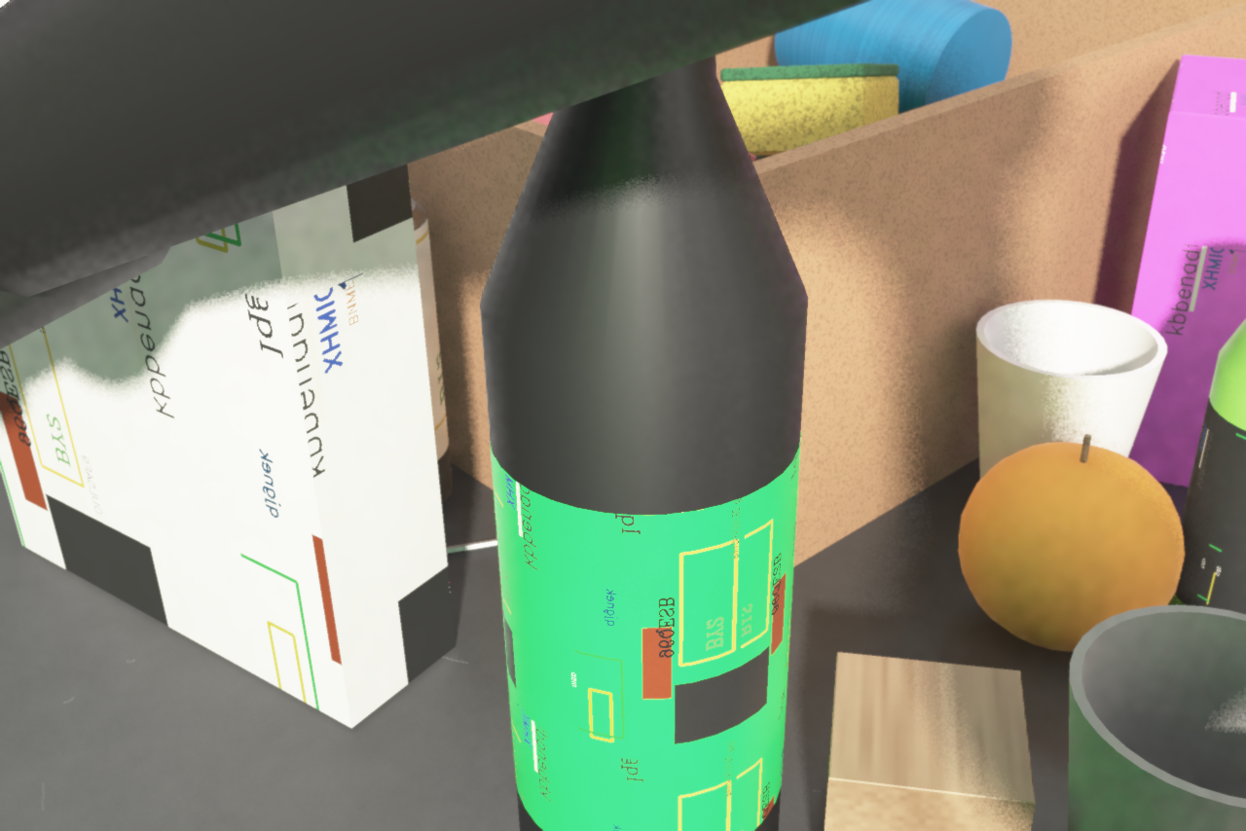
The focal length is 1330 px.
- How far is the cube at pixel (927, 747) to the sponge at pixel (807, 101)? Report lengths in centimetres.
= 32.9
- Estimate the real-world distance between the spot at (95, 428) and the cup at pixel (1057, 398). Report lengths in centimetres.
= 35.3
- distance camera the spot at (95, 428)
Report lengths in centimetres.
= 47.1
